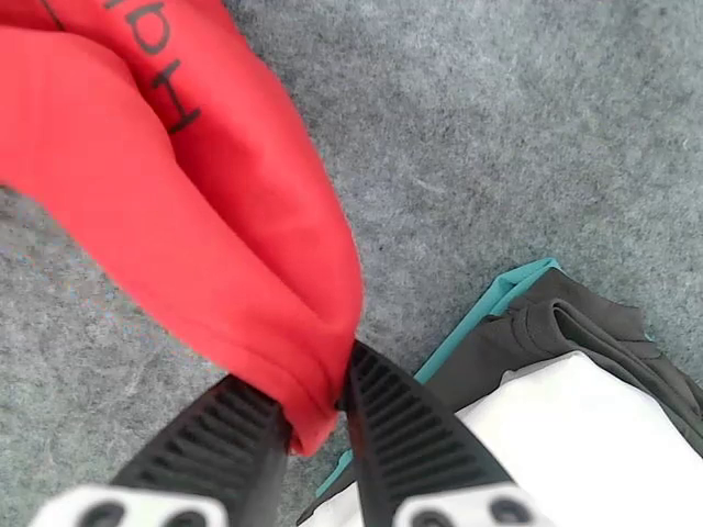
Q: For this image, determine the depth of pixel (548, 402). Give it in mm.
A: 188mm
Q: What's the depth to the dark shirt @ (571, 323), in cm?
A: 20cm
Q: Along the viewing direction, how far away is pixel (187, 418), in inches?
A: 4in
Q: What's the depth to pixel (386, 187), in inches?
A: 9in
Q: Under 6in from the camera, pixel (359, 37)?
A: No
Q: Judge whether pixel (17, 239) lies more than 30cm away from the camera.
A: No
